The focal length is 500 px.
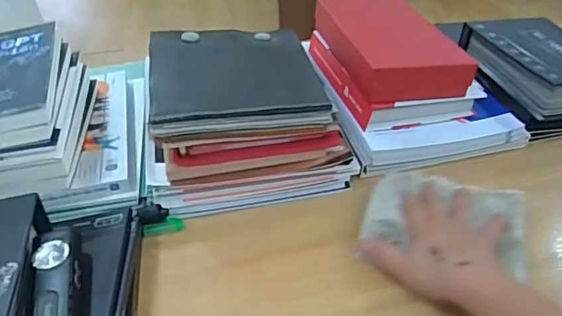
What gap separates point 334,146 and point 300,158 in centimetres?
4.1

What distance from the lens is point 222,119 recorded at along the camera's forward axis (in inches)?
19.46

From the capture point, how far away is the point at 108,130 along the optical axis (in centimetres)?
60.2

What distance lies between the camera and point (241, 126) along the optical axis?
50.2 centimetres

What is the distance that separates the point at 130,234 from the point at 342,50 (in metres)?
0.34

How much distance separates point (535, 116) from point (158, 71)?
457mm

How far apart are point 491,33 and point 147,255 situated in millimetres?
541

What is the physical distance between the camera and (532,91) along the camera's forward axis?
0.59 meters

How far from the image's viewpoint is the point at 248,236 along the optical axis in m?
0.54

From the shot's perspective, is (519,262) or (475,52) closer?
(519,262)

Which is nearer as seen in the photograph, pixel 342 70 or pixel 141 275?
pixel 141 275

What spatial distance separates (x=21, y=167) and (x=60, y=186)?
0.127 feet

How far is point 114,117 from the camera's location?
2.046 feet

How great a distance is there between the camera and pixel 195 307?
1.515 feet

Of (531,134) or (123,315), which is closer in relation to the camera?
(123,315)

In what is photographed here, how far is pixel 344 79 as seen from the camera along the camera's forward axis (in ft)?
2.08

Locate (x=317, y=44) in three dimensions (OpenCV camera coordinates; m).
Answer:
(0.054, -0.165, 0.712)

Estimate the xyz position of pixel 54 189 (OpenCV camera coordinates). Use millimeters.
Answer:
(-226, 32, 516)

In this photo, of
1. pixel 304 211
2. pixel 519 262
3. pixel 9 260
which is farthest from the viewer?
pixel 304 211

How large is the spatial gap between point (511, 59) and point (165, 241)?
0.48 metres

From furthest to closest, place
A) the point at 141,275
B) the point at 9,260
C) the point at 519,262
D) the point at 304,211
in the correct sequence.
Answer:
the point at 304,211 > the point at 141,275 > the point at 519,262 > the point at 9,260

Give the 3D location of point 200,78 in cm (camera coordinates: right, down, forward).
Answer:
(-8.9, -8.9, 55.9)

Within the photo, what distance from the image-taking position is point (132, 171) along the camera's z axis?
0.56m
